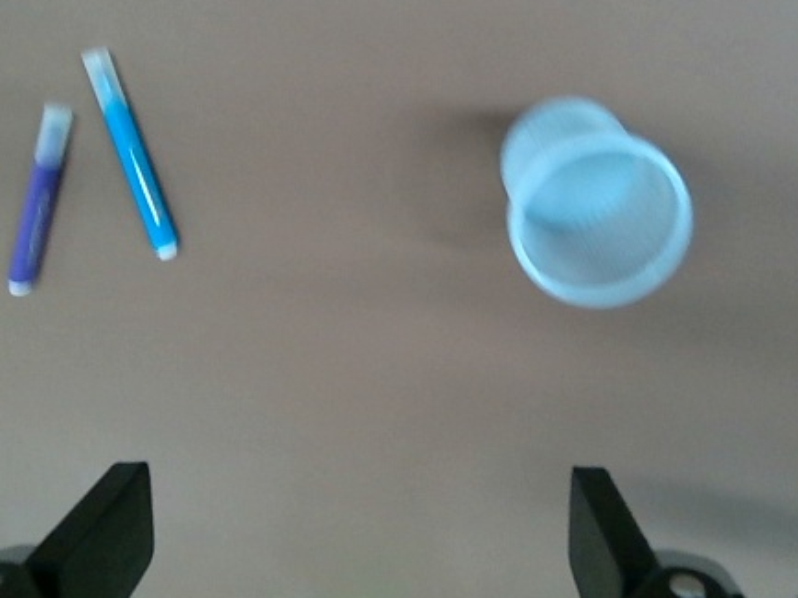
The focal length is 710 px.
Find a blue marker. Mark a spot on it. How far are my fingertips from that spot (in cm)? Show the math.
Where the fingertips would meet: at (369, 484), depth ≈ 16.4 cm
Blue marker: at (100, 65), depth ≈ 42.5 cm
Forward = object depth - fingertip depth = 42.5 - 16.4 = 26.1 cm
Right of the fingertips ≈ -17.9 cm
Down from the fingertips ≈ -15.6 cm
Total distance = √(forward² + right² + down²) = √(26.1² + (-17.9)² + (-15.6)²) = 35.3 cm
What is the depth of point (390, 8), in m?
0.415
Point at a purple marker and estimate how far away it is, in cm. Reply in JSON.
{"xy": [57, 116], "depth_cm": 43.6}
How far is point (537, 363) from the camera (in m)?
0.501
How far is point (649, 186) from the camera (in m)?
0.403
